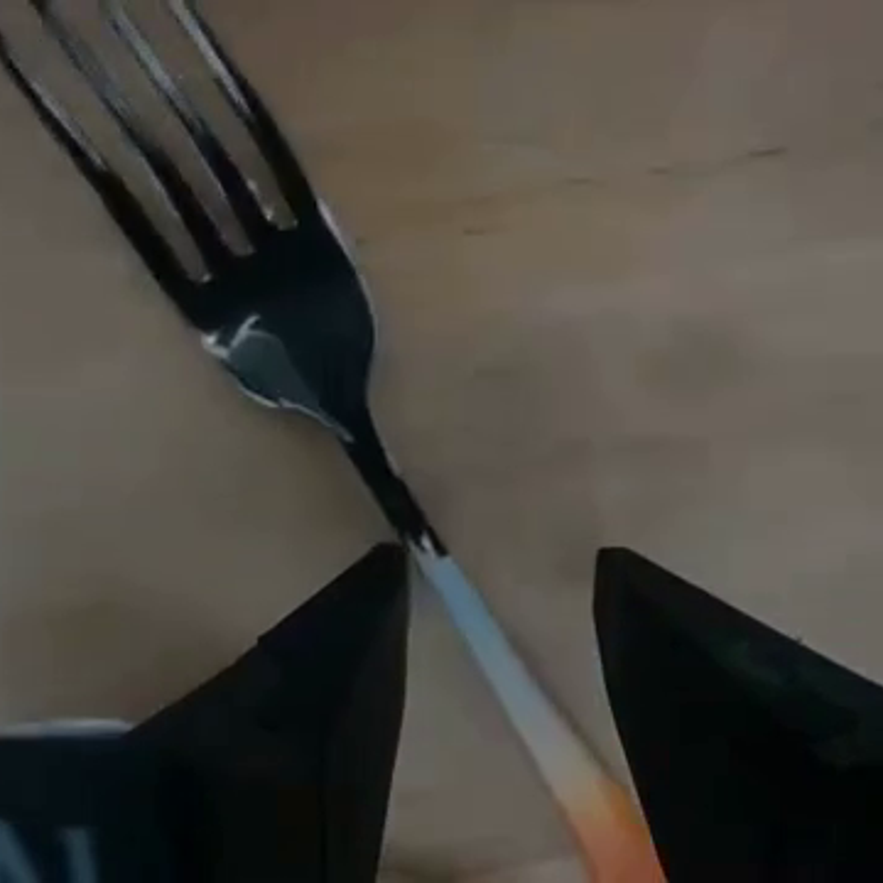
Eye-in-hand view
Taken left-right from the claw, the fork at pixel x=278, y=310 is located 1.2 inches left.
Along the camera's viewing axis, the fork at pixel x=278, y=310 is 3.8 inches out.
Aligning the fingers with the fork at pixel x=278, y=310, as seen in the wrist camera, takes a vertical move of 1.5 inches up.
